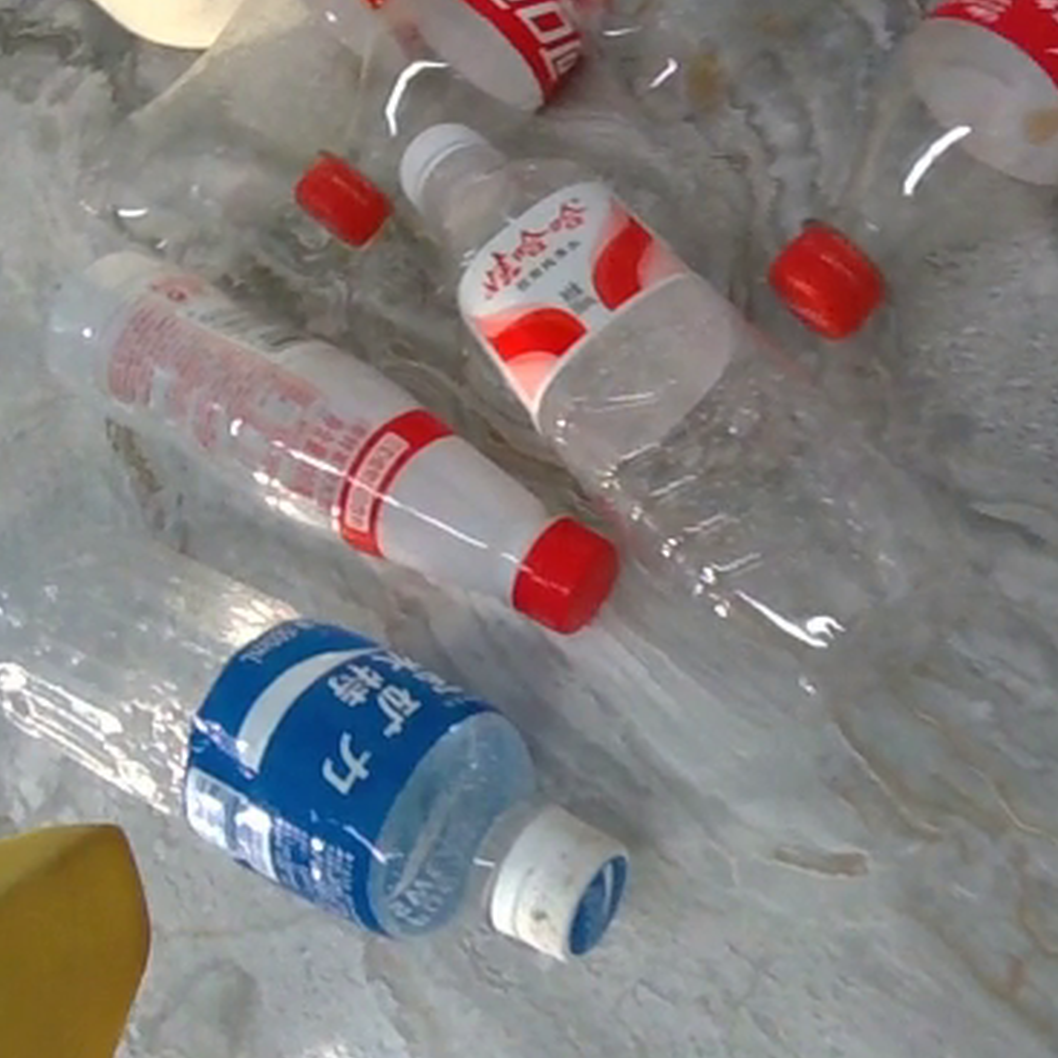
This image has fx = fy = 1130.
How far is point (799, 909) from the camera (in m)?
0.283
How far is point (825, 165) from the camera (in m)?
0.372
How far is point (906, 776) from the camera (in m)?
0.288
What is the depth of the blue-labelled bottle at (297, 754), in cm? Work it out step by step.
True size ≈ 6.2 cm
Opposite edges: (236, 861), (364, 638)
Apparent size = √((364 − 236)² + (861 − 638)²) = 257 px
Depth = focal length × true size / apparent size = 1130 × 6.2 / 257 = 27.3 cm
